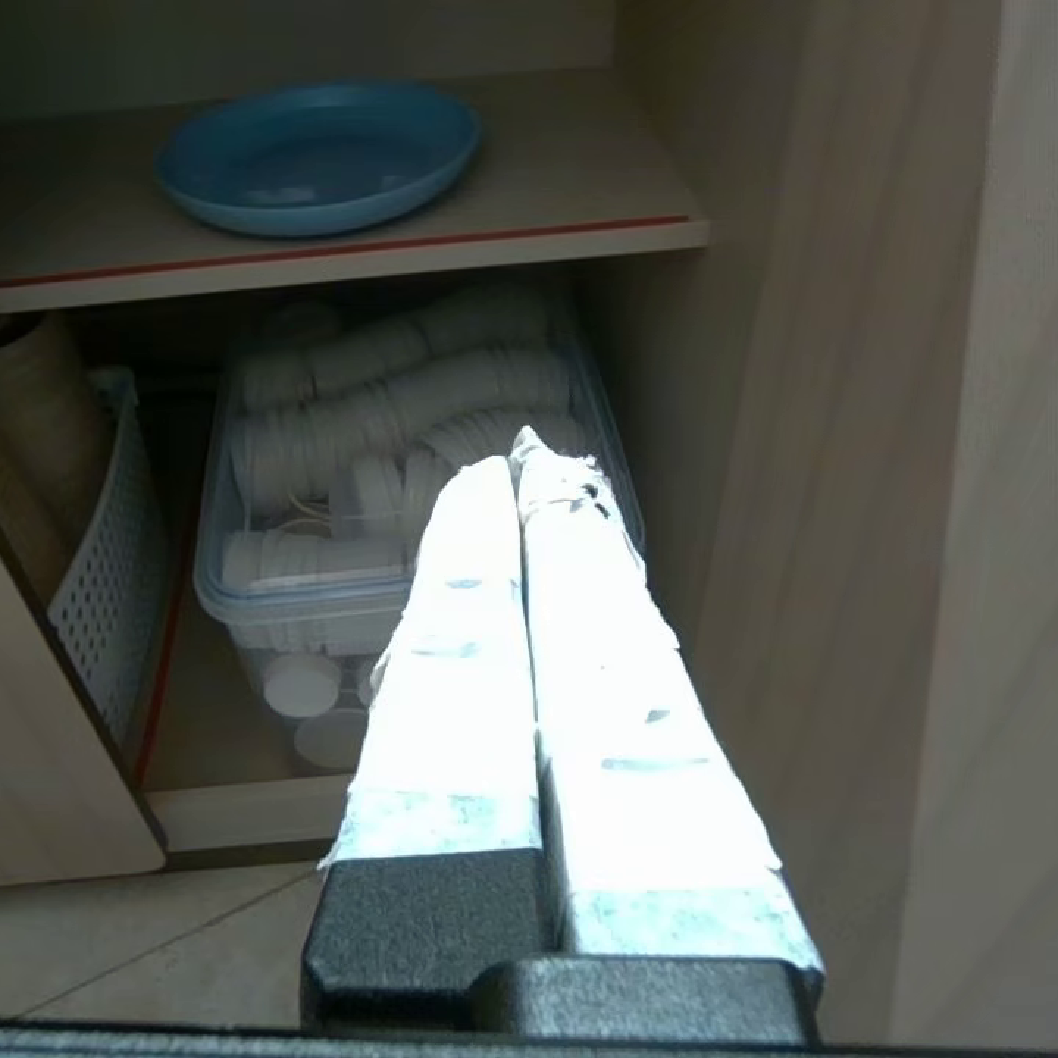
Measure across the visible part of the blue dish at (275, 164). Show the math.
Physical span ~ 19.2 cm
Edges: (158, 178), (478, 142)
Apparent span = sqrt((478 - 158)**2 + (178 - 142)**2) = 322 px
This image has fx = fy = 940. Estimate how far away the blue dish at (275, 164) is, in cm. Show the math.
Depth = focal length * physical span / apparent span = 940 * 19.2 / 322 = 56.0 cm
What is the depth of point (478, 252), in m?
0.518
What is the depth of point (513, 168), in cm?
57.8
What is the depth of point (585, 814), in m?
0.074
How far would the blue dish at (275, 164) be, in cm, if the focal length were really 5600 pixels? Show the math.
Depth = focal length * physical span / apparent span = 5600 * 19.2 / 322 = 333.9 cm
